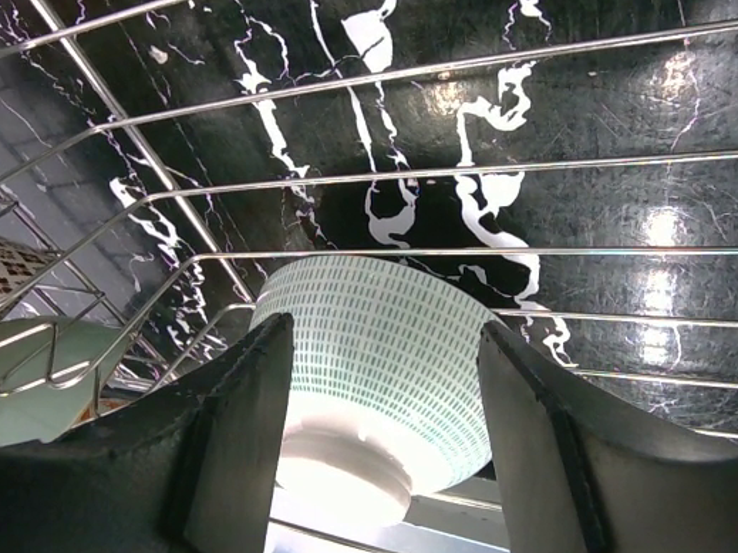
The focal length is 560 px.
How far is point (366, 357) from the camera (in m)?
0.17
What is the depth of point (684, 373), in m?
0.22
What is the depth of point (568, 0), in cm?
13.4
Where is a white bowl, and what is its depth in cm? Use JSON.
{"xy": [380, 400], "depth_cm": 17.3}
